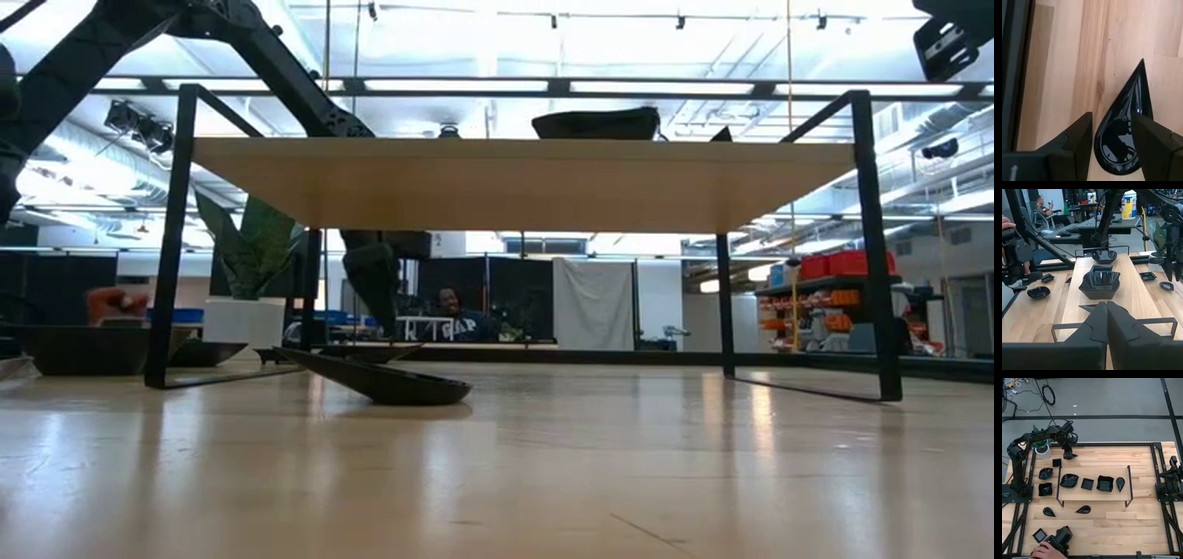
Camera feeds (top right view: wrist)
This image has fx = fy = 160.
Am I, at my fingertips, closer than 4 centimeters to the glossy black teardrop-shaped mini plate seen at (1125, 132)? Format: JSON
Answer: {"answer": true}
